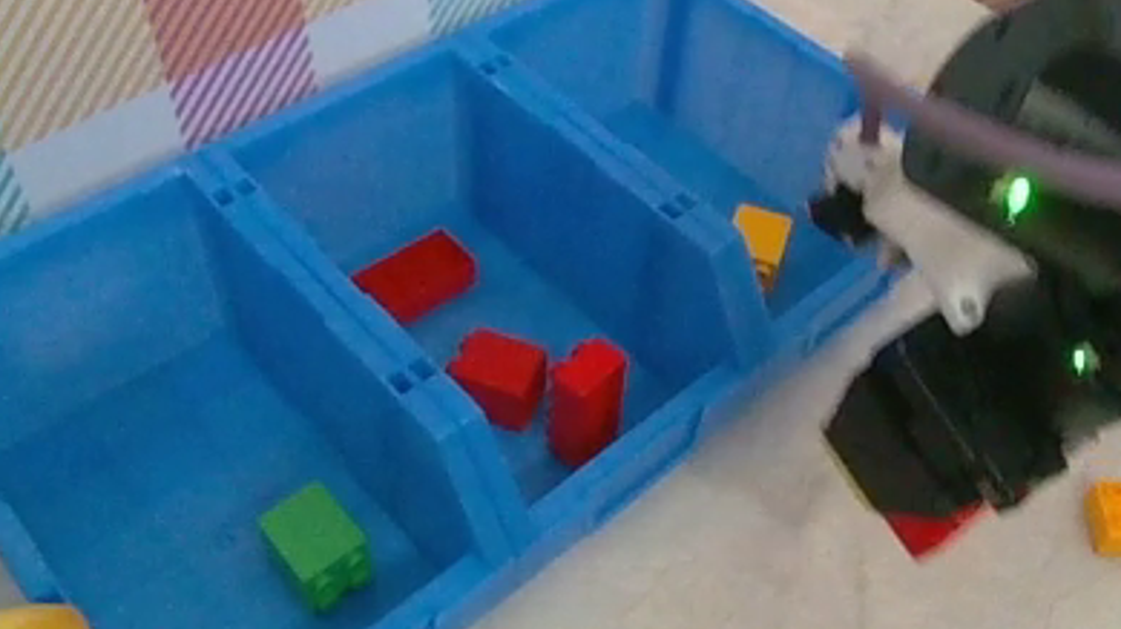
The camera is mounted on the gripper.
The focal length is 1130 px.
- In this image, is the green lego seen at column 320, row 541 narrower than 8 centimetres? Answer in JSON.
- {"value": true}
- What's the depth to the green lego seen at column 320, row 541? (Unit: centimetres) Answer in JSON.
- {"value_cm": 48.3}
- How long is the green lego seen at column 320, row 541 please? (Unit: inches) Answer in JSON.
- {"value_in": 2.0}
